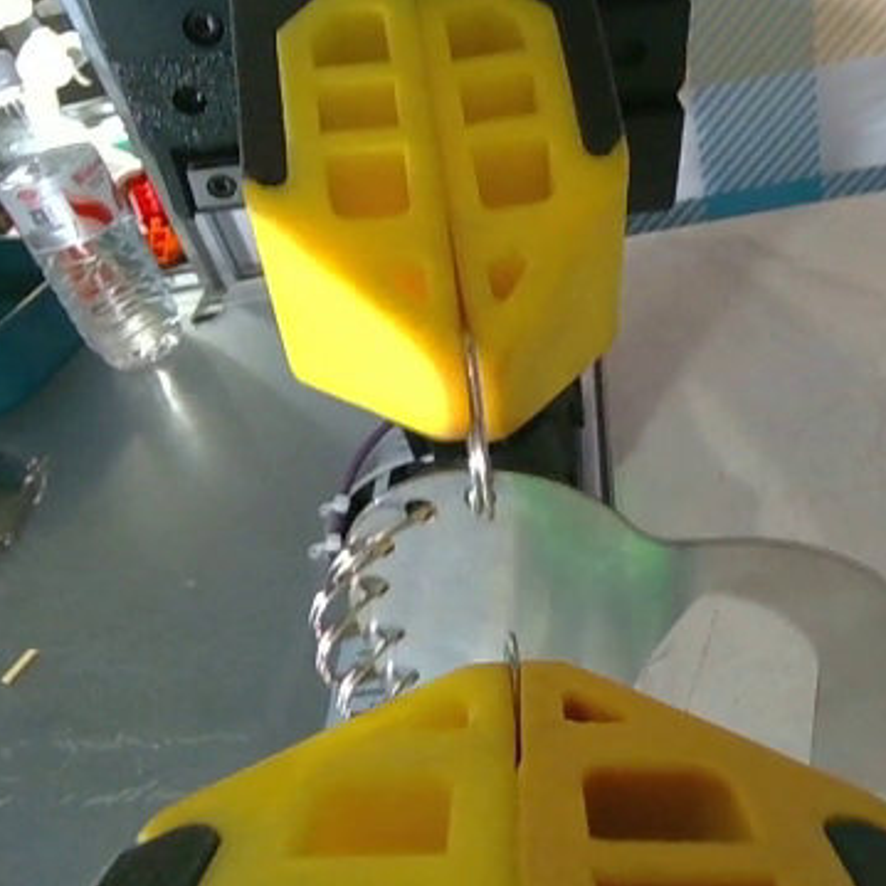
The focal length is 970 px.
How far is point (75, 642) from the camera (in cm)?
50.5
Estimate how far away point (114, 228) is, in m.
0.664
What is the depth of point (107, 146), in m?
1.032
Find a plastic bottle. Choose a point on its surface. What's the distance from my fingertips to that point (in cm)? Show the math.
Where the fingertips would meet: pixel (517, 722), depth ≈ 9.3 cm
Plastic bottle: pixel (50, 178), depth ≈ 62.4 cm
Forward = object depth − fingertip depth = 62.4 − 9.3 = 53.1 cm
Right of the fingertips ≈ -29.3 cm
Down from the fingertips ≈ -15.0 cm
Straight-line distance = √(forward² + right² + down²) = √(53.1² + (-29.3)² + (-15.0)²) = 62.5 cm
